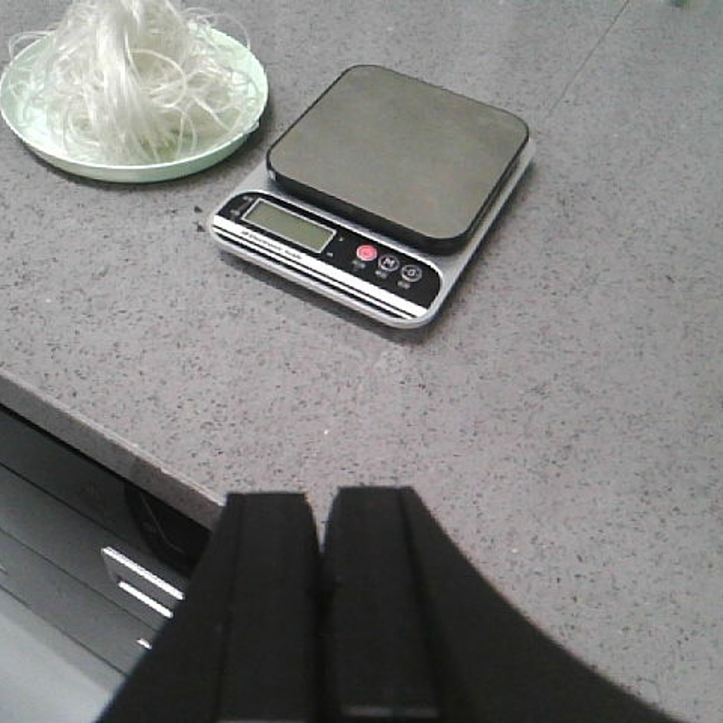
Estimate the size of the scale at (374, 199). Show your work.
Actual size ~ 14.0 cm
Opposite edges: (280, 137), (481, 237)
Apparent size = sqrt((481 - 280)**2 + (237 - 137)**2) = 225 px
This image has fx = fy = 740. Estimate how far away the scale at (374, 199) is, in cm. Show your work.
Distance from the camera = focal length * actual size / apparent size = 740 * 14.0 / 225 = 46.0 cm
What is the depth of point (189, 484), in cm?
35.8
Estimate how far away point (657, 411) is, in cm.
40.2
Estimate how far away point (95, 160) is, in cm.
48.0
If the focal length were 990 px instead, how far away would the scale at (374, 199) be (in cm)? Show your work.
Distance from the camera = focal length * actual size / apparent size = 990 * 14.0 / 225 = 61.6 cm
